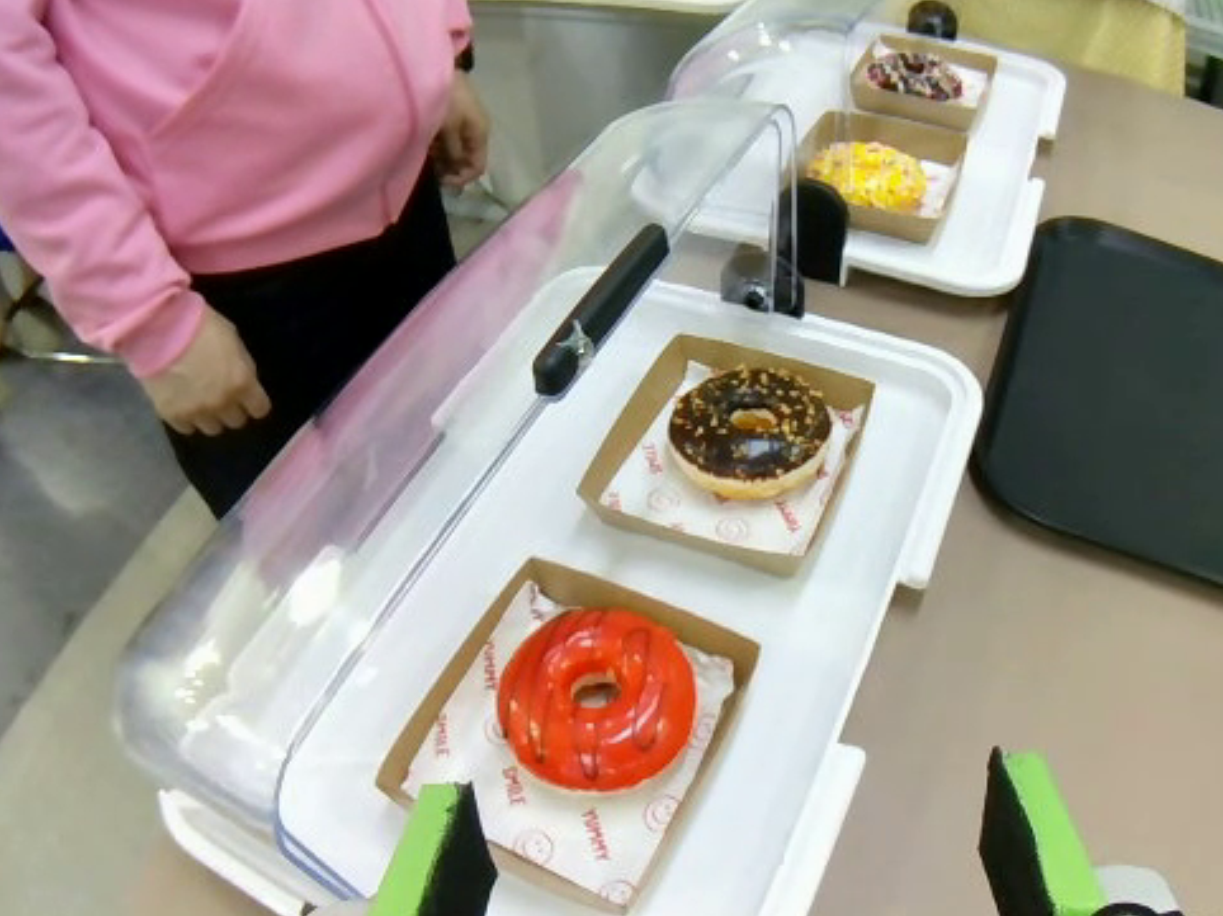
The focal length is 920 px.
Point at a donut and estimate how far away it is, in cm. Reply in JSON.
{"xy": [574, 739], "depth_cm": 40.0}
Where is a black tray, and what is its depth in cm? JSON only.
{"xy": [1160, 412], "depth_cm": 56.2}
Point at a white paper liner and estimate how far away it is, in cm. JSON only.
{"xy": [597, 841], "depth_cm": 40.3}
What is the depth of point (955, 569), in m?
0.494
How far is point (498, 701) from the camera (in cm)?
41.7
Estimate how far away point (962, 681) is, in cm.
45.2
